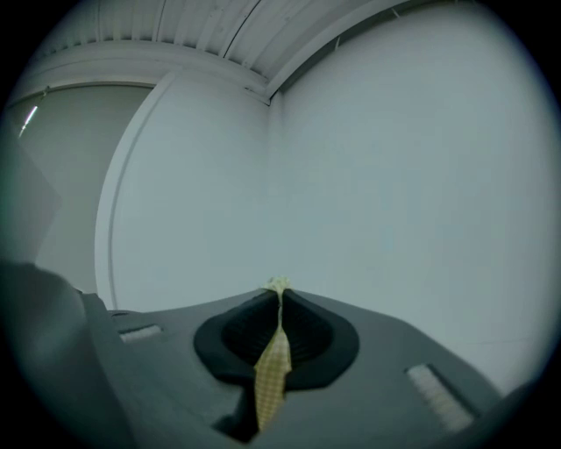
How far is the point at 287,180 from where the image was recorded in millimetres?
828

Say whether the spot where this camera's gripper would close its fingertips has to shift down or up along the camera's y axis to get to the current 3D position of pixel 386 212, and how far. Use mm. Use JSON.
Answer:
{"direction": "up", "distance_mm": 90}

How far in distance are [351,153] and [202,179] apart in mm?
812

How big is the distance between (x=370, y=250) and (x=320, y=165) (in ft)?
1.523

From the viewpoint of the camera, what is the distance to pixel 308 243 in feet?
2.110

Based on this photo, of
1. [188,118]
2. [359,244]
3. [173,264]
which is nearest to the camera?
[359,244]

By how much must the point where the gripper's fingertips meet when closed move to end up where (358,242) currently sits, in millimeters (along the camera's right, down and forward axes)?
(294, 19, 349)

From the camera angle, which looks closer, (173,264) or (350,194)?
(350,194)

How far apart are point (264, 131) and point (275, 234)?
2.929 ft

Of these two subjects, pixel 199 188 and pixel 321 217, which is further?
pixel 199 188

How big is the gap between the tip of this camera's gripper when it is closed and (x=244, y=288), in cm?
81.7

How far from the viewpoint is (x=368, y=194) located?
17.20 inches

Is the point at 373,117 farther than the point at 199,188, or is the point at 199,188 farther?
the point at 199,188

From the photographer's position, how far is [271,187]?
900 mm

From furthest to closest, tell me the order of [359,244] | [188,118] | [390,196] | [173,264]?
[188,118] → [173,264] → [359,244] → [390,196]

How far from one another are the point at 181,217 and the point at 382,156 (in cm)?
97.9

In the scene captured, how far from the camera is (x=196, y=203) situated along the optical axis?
683mm

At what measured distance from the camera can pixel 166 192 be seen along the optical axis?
58.7cm

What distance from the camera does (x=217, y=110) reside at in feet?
2.567

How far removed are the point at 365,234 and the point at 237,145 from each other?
0.978 meters

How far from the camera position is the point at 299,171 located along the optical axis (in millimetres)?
749

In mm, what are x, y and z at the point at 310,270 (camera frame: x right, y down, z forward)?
(141, 230, 618)

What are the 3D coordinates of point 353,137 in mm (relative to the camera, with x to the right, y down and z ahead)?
(321, -385, 487)

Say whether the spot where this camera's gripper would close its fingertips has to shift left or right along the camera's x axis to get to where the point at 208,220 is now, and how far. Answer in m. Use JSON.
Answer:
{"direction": "left", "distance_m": 0.422}

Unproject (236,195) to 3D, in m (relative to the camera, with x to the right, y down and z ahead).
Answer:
(-0.297, -0.179, 0.829)

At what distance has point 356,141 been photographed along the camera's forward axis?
0.477 metres

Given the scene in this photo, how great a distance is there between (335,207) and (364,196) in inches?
5.17
